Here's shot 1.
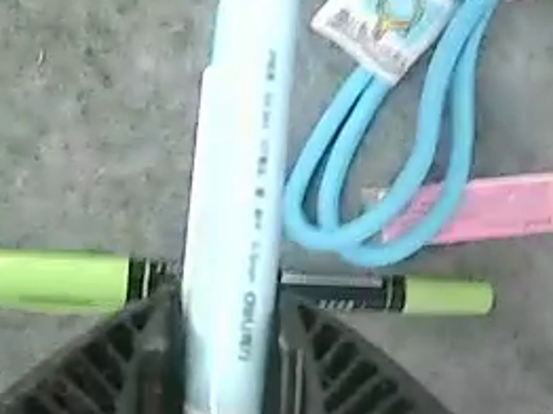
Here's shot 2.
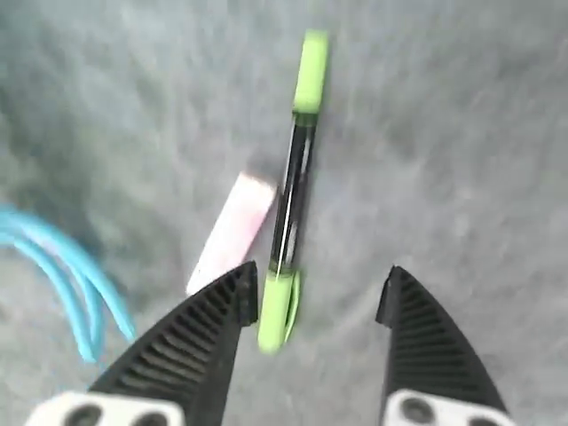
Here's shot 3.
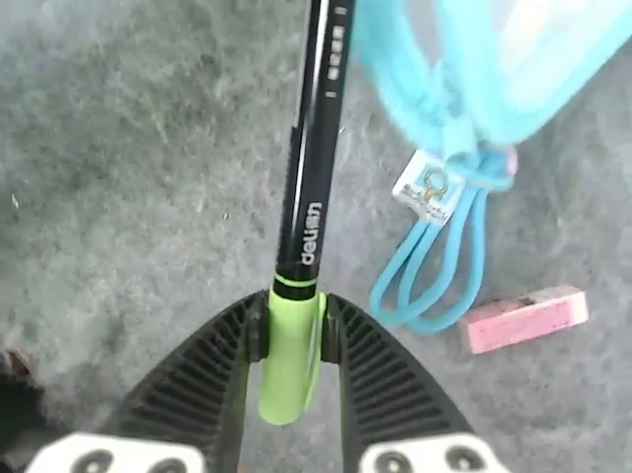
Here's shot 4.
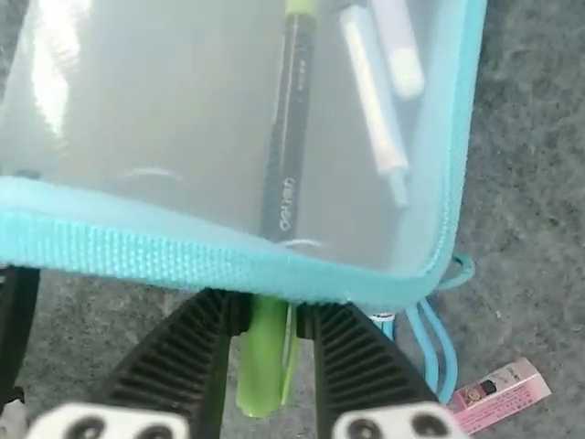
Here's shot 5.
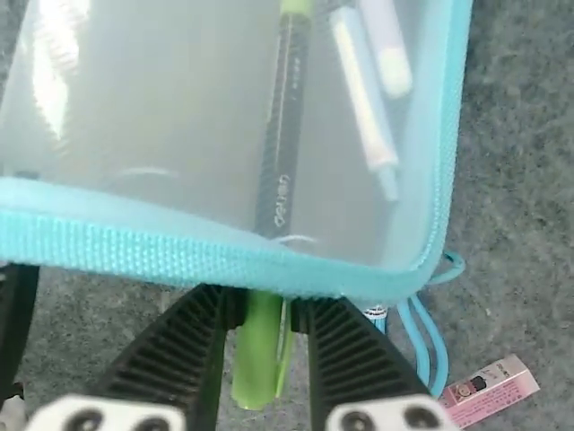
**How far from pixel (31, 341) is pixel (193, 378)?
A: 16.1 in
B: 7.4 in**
B

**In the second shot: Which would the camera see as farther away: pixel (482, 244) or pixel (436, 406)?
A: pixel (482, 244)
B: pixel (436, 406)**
A

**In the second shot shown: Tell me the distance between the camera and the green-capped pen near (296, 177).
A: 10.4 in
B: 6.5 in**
B

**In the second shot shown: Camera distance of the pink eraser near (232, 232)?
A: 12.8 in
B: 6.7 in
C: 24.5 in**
B

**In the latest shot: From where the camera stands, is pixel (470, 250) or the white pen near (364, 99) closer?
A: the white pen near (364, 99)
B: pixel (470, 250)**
A

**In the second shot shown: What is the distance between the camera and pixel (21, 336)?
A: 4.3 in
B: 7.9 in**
B

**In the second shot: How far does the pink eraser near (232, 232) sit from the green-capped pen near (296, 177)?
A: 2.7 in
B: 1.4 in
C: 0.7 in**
B

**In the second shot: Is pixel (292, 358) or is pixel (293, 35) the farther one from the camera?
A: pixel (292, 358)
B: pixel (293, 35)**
A

